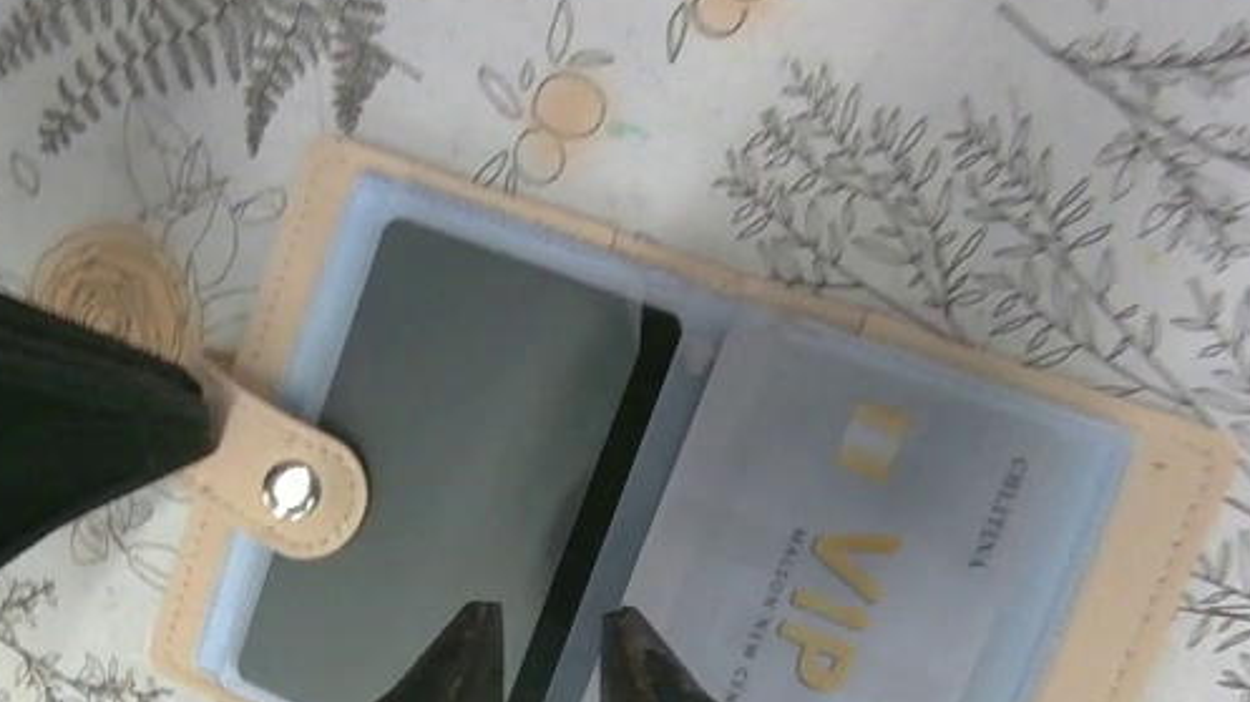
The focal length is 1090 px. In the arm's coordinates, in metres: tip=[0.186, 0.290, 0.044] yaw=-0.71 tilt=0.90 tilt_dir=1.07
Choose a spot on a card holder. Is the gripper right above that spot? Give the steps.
Card holder: at (889, 522)
Where the gripper would land: (612, 602)
Error right in the image ≈ 0.046 m
Error up in the image ≈ 0.014 m
Image right, in the arm's axes = (cos(yaw), sin(yaw)) = (cos(-0.71), sin(-0.71)) = (0.758, -0.652)
Image up, in the arm's axes = (-sin(yaw), cos(yaw)) = (0.652, 0.758)
Move = error right × image right + error up × image up = 0.046 × (0.758, -0.652) + 0.014 × (0.652, 0.758) = (0.044, -0.019) m
Target = tip + move = (0.186, 0.290) + (0.044, -0.019) = (0.230, 0.271) m
Length of the move = √(0.044² + (-0.019)²) = 0.048 m
Lined up (within 0.02 m)? 0.048 ≥ 0.02, so no
